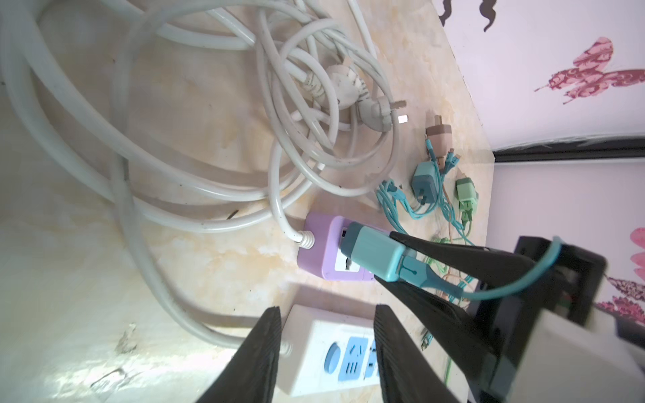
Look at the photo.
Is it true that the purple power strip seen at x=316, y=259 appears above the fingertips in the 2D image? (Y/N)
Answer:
Y
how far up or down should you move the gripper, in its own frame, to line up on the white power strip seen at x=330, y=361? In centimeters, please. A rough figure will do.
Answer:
down 11 centimeters
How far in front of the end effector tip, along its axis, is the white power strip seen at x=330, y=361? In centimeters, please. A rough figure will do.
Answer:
4 centimeters
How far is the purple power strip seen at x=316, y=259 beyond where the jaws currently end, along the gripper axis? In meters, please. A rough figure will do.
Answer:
0.08 meters
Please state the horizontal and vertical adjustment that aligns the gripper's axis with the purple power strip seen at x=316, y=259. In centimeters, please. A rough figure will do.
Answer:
left 1 centimeter and down 4 centimeters
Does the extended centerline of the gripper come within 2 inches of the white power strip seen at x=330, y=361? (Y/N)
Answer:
N
